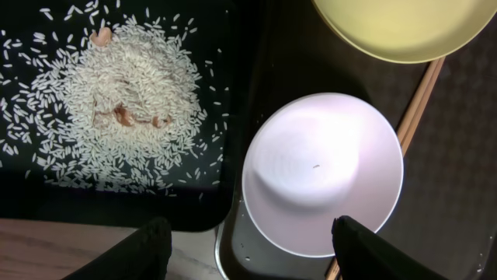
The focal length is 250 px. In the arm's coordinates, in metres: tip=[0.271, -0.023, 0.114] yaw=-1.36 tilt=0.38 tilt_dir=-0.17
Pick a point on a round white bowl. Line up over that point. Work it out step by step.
Round white bowl: pixel (323, 166)
Going straight down, the gripper lands at: (229, 168)
Error right in the picture ≈ 0.084 m
Error up in the picture ≈ -0.002 m
Picture right, in the arm's axes = (cos(yaw), sin(yaw)) = (cos(-1.36), sin(-1.36)) = (0.209, -0.978)
Picture up, in the arm's axes = (-sin(yaw), cos(yaw)) = (0.978, 0.209)
Move = error right * picture right + error up * picture up = 0.084 * (0.209, -0.978) + (-0.002) * (0.978, 0.209) = (0.016, -0.083) m
Target = tip + move = (0.271, -0.023) + (0.016, -0.083) = (0.287, -0.106) m
Length of the move = sqrt(0.016^2 + (-0.083)^2) = 0.085 m
Already lined up (within 0.02 m)? 0.085 >= 0.02, so no
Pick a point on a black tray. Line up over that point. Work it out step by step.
Black tray: pixel (33, 201)
Going straight down, the gripper lands at: (229, 168)
Error right in the picture ≈ -0.145 m
Error up in the picture ≈ -0.022 m
Picture right, in the arm's axes = (cos(yaw), sin(yaw)) = (cos(-1.36), sin(-1.36)) = (0.209, -0.978)
Picture up, in the arm's axes = (-sin(yaw), cos(yaw)) = (0.978, 0.209)
Move = error right * picture right + error up * picture up = -0.145 * (0.209, -0.978) + (-0.022) * (0.978, 0.209) = (-0.052, 0.137) m
Target = tip + move = (0.271, -0.023) + (-0.052, 0.137) = (0.219, 0.114) m
Length of the move = sqrt((-0.052)^2 + 0.137^2) = 0.147 m
Already lined up (within 0.02 m)? 0.147 >= 0.02, so no
